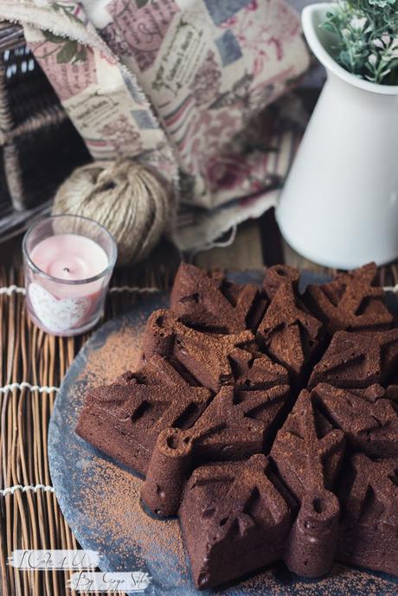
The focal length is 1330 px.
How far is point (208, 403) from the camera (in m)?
0.719
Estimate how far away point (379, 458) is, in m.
0.715
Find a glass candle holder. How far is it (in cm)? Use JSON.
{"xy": [67, 272], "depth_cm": 80.6}
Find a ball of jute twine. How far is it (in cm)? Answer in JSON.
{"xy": [119, 203], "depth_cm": 83.3}
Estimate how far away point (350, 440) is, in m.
0.710
